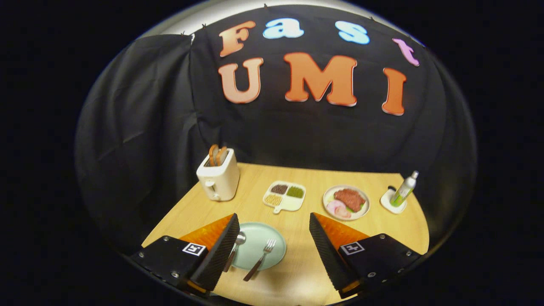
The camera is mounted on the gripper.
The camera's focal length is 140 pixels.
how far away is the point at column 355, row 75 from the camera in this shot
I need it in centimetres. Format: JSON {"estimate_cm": 47.6}
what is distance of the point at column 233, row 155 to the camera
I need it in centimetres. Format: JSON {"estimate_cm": 63.0}
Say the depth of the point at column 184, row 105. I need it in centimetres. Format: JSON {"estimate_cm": 76.4}
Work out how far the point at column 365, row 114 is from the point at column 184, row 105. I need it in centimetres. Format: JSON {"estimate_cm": 114.1}
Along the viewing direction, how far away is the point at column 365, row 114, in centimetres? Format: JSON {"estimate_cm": 57.8}
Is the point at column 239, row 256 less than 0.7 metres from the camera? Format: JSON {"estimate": true}
